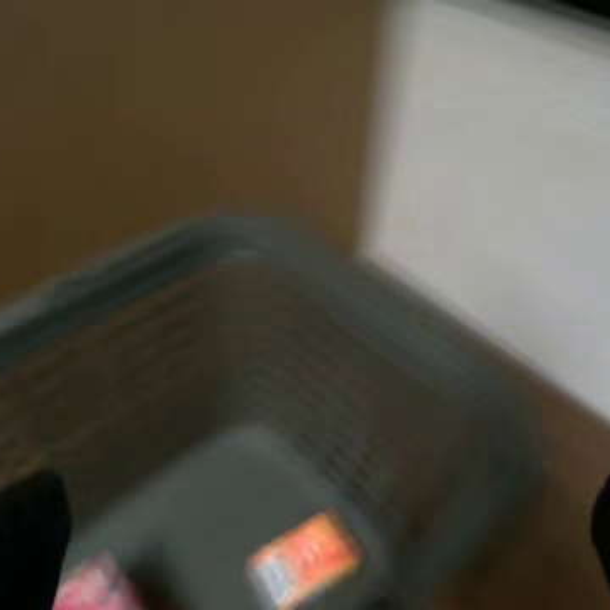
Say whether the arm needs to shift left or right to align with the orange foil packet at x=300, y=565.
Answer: left
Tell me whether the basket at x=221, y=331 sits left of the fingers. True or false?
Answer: true
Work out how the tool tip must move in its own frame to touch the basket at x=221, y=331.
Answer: 9.7cm left, then 16.8cm down, then 36.5cm forward
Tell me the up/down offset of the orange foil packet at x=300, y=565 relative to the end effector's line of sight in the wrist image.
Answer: 32.4cm down
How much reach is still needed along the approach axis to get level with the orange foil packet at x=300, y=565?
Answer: 24.5cm
